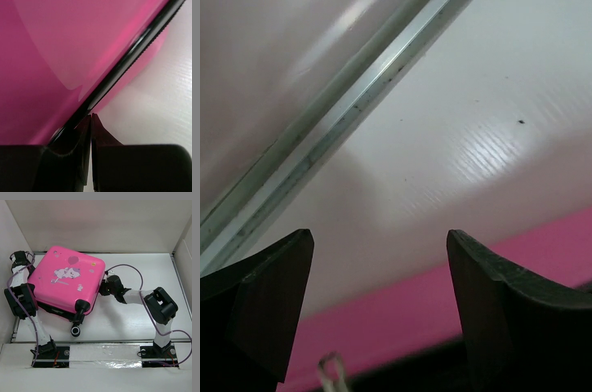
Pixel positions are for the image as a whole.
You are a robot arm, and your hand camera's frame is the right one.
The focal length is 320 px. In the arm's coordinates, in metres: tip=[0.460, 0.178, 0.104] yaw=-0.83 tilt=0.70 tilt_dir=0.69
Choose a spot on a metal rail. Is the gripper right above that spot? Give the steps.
Metal rail: pixel (331, 131)
Where the gripper would land: (373, 199)
Gap right in the image ≈ -0.030 m
Gap up in the image ≈ 0.050 m
Image right, in the arm's axes = (cos(yaw), sin(yaw)) = (cos(-0.83), sin(-0.83)) = (0.675, -0.738)
Image up, in the arm's axes = (-sin(yaw), cos(yaw)) = (0.738, 0.675)
Move = gap right × image right + gap up × image up = -0.030 × (0.675, -0.738) + 0.050 × (0.738, 0.675) = (0.017, 0.056) m
Goal = tip + move = (0.460, 0.178) + (0.017, 0.056) = (0.477, 0.234) m
Length of the move = √(0.017² + 0.056²) = 0.059 m
Lined up (within 0.02 m)? 0.059 ≥ 0.02, so no
